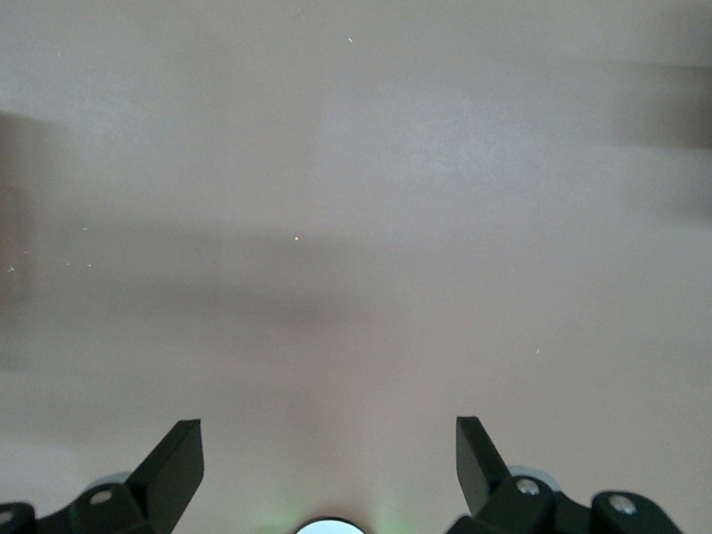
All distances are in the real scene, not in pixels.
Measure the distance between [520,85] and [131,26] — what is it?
52.2cm

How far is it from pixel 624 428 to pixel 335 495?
0.466 m

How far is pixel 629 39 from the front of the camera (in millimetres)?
546

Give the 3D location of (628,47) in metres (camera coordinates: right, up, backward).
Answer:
(0.346, 0.285, -0.548)

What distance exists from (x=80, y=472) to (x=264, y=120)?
2.133 feet

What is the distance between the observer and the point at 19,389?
68.6cm

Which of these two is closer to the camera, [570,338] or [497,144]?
[497,144]

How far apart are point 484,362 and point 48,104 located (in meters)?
0.723

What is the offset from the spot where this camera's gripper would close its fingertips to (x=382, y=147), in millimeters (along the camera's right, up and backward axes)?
(43, 225, -424)

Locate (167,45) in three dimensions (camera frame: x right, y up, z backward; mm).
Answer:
(-257, 300, -572)

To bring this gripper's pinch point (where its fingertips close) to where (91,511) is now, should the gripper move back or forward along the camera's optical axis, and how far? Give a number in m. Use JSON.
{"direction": "back", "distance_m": 0.066}

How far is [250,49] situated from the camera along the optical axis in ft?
1.867

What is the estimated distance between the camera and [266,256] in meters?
0.624

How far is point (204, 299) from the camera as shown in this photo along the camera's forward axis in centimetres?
64.2

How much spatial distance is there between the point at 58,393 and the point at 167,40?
1.854 feet

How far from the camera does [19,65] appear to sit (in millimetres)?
585

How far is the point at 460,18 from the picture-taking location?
551mm

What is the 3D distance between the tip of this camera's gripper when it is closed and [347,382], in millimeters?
507

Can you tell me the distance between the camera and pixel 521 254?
0.607 m

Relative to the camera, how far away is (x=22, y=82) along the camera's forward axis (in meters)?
0.590

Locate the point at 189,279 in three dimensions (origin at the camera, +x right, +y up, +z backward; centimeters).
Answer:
(-25.1, -1.6, -63.7)

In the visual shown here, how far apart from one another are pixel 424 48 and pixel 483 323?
0.387 m

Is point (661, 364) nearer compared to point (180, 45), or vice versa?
point (180, 45)

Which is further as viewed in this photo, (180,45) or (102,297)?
(102,297)

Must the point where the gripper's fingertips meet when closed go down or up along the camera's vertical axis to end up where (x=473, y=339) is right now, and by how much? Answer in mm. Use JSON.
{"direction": "down", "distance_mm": 45}
